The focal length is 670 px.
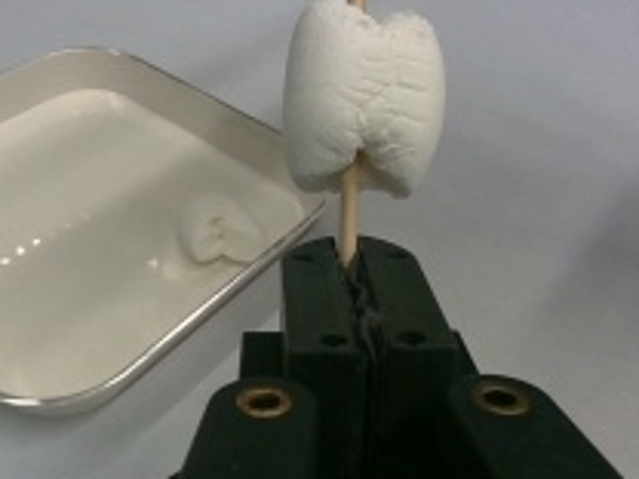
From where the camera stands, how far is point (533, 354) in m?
0.231

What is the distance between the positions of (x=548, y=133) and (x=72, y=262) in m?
0.230

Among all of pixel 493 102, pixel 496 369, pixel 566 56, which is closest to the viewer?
pixel 496 369

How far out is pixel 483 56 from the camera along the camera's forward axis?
1.244 feet

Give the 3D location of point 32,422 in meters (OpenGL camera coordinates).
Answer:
(-0.084, -0.053, -0.187)

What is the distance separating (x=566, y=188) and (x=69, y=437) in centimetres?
22.9

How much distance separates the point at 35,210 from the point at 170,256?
0.187ft

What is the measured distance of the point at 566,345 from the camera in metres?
0.236

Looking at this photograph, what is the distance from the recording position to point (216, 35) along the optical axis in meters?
0.361

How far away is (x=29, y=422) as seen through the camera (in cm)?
18.7

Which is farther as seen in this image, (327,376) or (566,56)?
(566,56)

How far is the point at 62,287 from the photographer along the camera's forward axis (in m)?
0.223

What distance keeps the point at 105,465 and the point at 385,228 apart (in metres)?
0.140

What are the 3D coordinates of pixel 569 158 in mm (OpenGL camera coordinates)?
(115, 37, -319)

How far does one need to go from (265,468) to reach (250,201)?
0.209 meters

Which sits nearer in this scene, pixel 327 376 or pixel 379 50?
pixel 327 376

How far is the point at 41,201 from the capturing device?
251 millimetres

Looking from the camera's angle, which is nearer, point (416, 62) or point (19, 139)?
point (416, 62)

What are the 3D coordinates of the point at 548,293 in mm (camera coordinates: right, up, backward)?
(85, -20, -253)

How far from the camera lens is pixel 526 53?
0.387 m

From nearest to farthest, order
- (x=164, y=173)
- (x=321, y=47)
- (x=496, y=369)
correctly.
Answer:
(x=321, y=47) < (x=496, y=369) < (x=164, y=173)

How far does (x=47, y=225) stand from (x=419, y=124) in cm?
17.9

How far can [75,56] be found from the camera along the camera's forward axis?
0.298m
